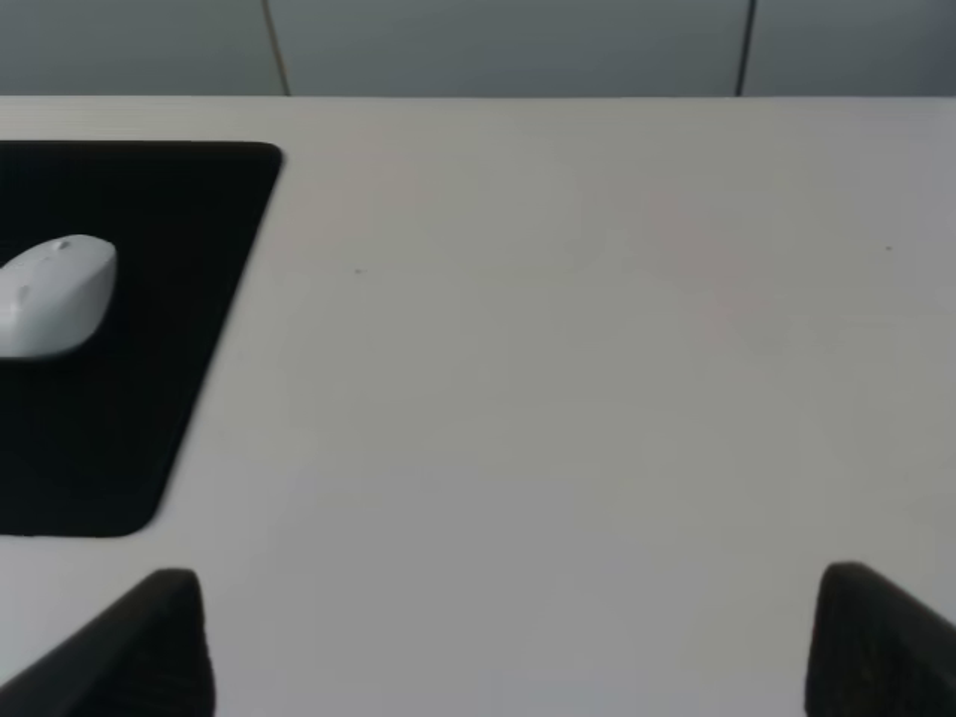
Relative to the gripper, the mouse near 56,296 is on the left.
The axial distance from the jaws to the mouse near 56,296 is 38.0 centimeters.
